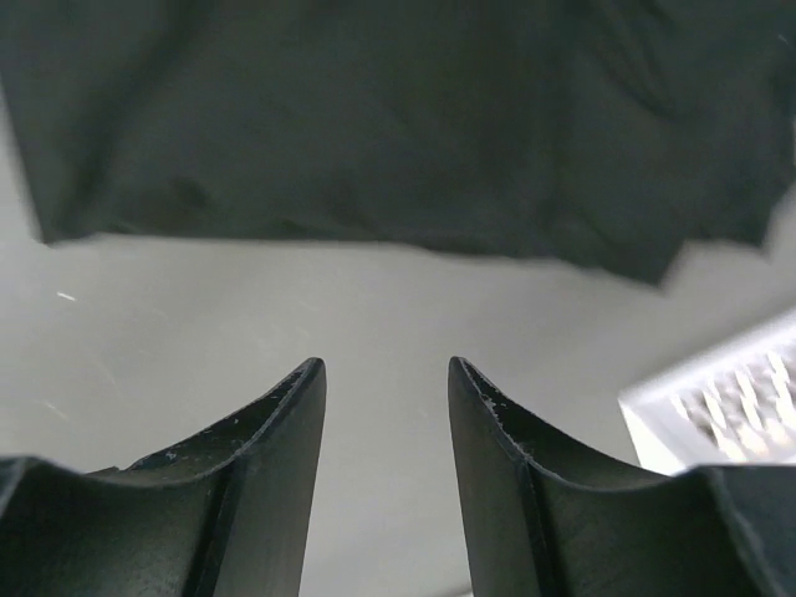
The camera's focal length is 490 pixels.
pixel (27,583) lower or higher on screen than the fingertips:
lower
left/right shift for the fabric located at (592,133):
10 centimeters right
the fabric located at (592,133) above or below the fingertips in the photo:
above
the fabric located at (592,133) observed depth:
24 centimeters
